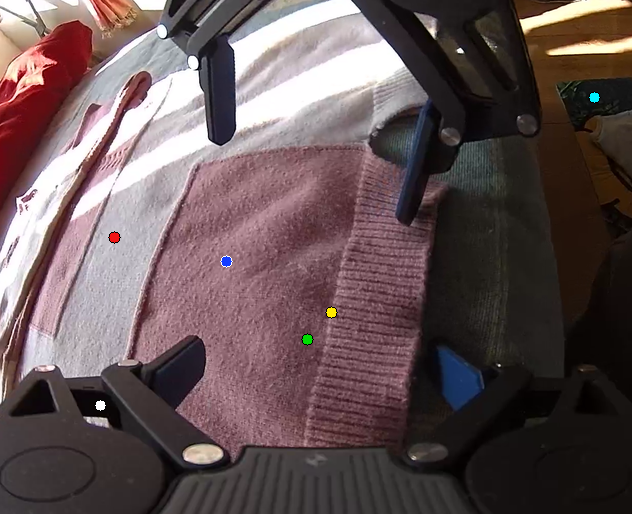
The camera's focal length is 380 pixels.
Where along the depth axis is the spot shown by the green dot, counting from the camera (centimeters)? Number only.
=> 16.0
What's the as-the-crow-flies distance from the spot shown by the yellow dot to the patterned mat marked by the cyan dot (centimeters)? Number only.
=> 97.4
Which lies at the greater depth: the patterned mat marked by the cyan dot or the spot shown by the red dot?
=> patterned mat marked by the cyan dot
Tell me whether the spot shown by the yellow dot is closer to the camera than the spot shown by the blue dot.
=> yes
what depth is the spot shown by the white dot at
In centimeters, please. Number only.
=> 8.6
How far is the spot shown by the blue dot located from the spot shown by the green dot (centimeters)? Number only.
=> 6.6
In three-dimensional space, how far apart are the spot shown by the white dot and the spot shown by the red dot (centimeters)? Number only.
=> 20.6
